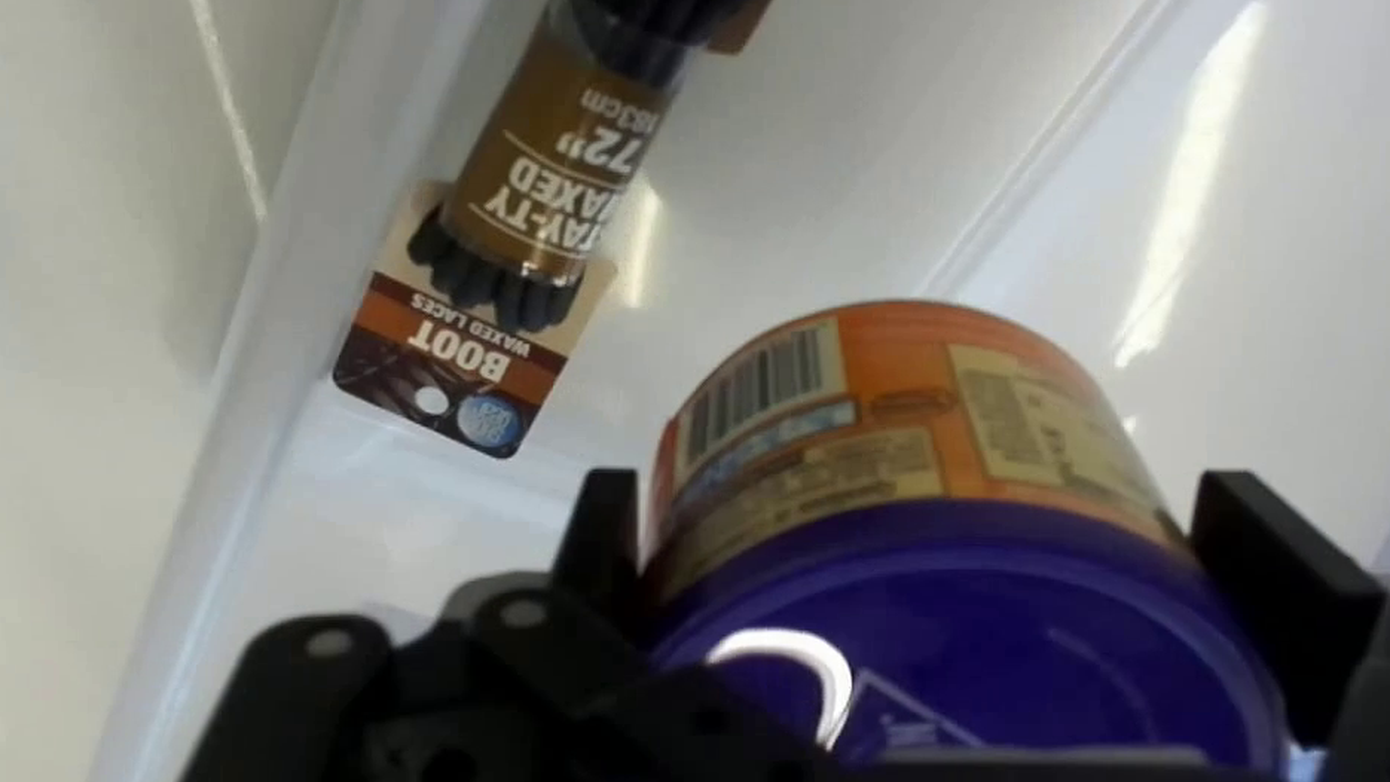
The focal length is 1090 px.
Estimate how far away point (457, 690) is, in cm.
11.2
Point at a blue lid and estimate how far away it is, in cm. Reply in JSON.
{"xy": [958, 549], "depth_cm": 12.5}
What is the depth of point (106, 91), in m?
0.229
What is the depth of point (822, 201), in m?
0.257
